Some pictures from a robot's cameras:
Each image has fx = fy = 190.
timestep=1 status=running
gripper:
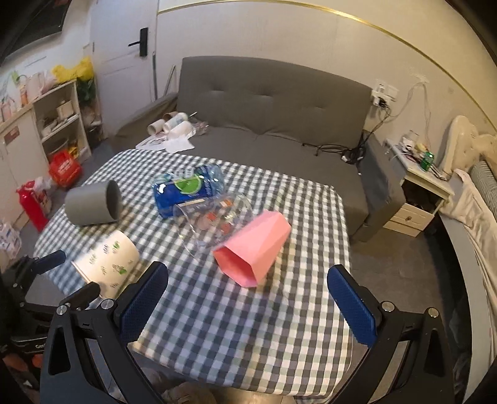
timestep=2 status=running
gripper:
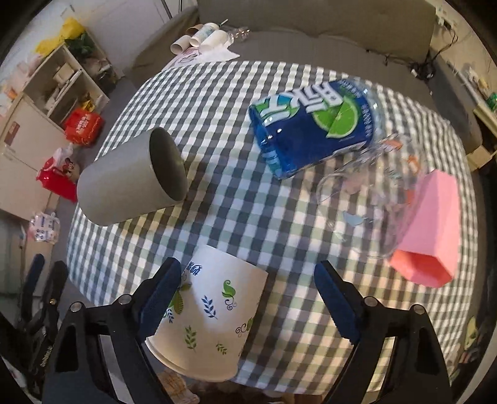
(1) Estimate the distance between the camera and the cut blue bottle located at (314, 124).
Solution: 0.117 metres from the camera.
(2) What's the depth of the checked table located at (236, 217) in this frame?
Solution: Its depth is about 0.168 metres.
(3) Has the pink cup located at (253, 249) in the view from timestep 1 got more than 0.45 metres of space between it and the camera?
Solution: nope
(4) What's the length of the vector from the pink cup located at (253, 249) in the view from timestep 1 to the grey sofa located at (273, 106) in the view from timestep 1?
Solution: Around 0.981 metres.
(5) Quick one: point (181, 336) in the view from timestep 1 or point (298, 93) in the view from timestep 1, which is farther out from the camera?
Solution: point (298, 93) in the view from timestep 1
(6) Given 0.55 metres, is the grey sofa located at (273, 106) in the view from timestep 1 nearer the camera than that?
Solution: nope
